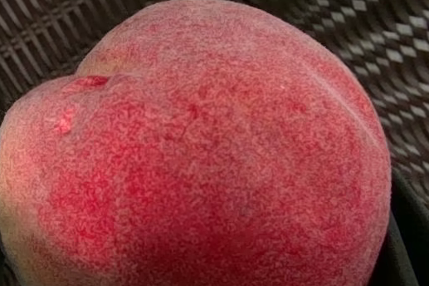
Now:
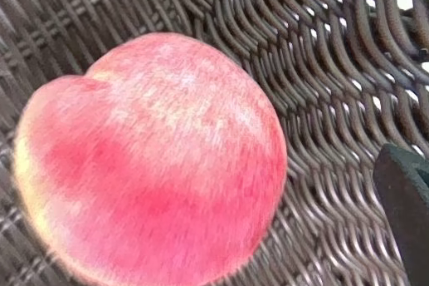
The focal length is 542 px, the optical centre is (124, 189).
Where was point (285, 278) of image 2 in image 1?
hidden
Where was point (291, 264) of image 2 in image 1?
hidden
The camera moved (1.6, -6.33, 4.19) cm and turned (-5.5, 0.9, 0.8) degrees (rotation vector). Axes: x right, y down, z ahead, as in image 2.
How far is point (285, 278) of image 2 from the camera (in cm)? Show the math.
In image 1: hidden, so can't triangulate
Depth by eye ~ 22.6 cm
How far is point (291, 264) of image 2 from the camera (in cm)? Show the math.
In image 1: hidden, so can't triangulate
Depth by eye ~ 22.6 cm
